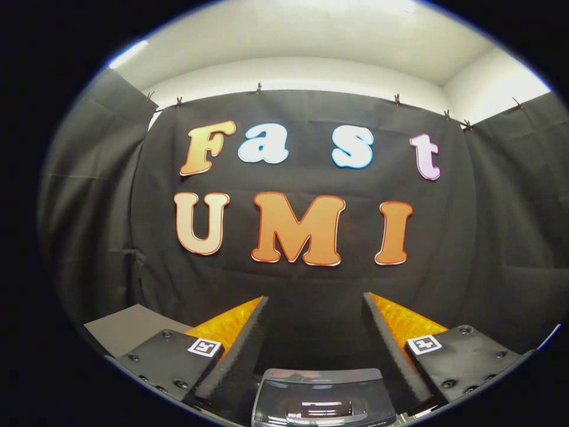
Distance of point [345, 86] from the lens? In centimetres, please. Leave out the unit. 78.6
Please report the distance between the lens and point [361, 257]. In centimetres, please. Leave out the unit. 69.7
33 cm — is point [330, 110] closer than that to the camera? no
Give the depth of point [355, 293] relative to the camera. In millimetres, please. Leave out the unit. 692
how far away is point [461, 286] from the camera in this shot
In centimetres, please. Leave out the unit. 62.5
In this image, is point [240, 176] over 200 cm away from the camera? no
